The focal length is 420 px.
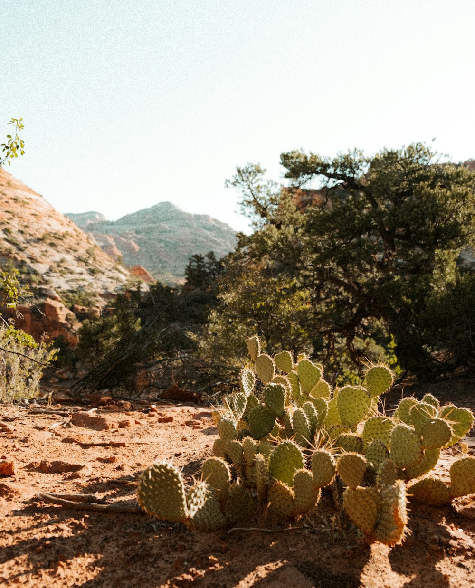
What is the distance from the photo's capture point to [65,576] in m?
1.71

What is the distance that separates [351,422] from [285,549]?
35.3 inches

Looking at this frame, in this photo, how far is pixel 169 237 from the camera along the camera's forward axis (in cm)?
7956

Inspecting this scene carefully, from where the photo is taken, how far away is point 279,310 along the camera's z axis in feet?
27.6

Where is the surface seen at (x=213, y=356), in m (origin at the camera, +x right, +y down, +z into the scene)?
(-0.53, 1.36, 9.09)

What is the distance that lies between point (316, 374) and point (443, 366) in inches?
258

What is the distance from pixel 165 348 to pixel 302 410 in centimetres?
1114

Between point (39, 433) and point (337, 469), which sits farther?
point (39, 433)

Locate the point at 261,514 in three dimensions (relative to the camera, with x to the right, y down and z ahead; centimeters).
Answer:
(13, 118, 226)

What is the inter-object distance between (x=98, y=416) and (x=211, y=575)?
3.55 m

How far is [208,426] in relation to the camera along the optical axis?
4.92 meters

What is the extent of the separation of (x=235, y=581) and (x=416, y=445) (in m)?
1.06

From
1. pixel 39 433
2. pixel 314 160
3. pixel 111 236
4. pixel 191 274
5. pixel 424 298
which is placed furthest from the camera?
pixel 111 236

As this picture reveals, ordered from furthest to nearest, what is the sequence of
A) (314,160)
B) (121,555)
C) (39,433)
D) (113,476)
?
(314,160) > (39,433) > (113,476) > (121,555)

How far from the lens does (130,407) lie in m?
6.10

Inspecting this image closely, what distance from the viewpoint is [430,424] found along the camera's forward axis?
2.04m

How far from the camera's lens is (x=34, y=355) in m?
7.49

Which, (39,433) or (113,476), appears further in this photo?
(39,433)

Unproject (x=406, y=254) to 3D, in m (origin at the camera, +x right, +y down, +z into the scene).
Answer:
(3.81, -0.88, 9.52)

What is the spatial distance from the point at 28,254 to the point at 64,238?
472cm

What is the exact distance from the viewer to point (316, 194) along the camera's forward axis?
12844 millimetres

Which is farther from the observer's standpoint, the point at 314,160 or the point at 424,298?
the point at 314,160

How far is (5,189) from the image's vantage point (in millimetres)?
30219
